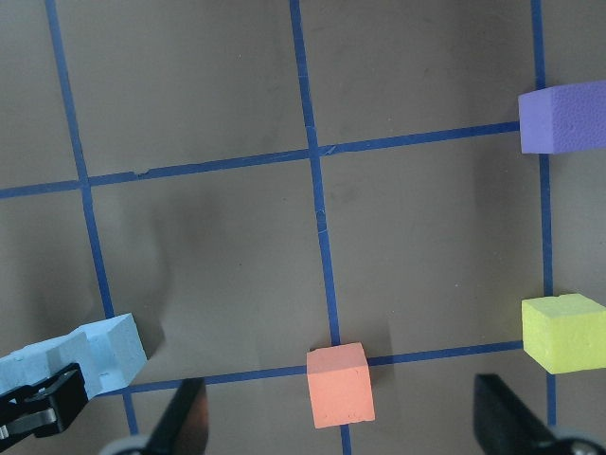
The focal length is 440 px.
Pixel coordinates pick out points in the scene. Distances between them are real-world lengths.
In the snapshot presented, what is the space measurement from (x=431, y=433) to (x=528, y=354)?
5.68 inches

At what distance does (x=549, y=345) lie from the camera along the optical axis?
0.432 metres

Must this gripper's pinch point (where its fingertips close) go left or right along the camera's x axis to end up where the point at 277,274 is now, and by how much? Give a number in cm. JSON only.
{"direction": "left", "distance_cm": 4.1}

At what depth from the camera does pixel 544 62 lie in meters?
0.443

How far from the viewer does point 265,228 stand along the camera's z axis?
47.4 centimetres

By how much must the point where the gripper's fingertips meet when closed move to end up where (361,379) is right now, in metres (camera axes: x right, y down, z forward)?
(0.044, 0.093, 0.276)

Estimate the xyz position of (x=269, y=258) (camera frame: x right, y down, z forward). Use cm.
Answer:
(-3.9, 3.3, 47.9)

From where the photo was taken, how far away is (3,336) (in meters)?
0.497

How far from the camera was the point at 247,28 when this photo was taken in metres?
0.440

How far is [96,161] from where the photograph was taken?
463mm

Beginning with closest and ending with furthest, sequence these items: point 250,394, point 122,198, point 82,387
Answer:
point 82,387 < point 122,198 < point 250,394

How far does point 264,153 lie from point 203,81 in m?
0.094

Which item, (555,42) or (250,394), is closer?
(555,42)

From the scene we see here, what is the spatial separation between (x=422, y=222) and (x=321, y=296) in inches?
5.34

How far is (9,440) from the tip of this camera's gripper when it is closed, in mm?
260

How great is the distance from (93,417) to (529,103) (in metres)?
0.583

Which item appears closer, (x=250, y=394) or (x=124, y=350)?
(x=124, y=350)

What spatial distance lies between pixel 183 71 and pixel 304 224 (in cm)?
19.9

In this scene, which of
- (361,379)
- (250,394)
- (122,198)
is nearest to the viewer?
(361,379)

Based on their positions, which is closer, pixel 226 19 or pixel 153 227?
pixel 226 19

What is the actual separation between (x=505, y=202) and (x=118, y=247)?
0.417 m

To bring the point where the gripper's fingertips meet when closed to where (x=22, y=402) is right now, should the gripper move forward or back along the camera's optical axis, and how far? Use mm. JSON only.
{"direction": "forward", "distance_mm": 141}

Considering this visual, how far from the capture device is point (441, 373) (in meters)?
0.499

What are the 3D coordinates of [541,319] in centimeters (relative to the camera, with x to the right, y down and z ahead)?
(23.9, 9.3, 44.5)

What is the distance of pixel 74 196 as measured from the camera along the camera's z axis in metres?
0.470

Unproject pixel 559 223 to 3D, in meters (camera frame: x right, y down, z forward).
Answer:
(0.271, -0.005, 0.470)

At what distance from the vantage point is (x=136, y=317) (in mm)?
492
